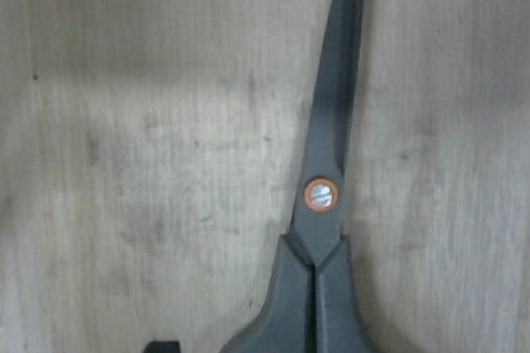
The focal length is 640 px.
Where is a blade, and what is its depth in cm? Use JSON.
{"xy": [316, 229], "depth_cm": 20.3}
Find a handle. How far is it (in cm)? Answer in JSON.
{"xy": [276, 337], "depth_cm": 20.6}
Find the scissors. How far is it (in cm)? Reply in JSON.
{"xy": [307, 330], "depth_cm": 20.8}
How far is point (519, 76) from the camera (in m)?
0.21
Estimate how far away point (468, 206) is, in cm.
21.5
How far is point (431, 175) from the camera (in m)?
0.21
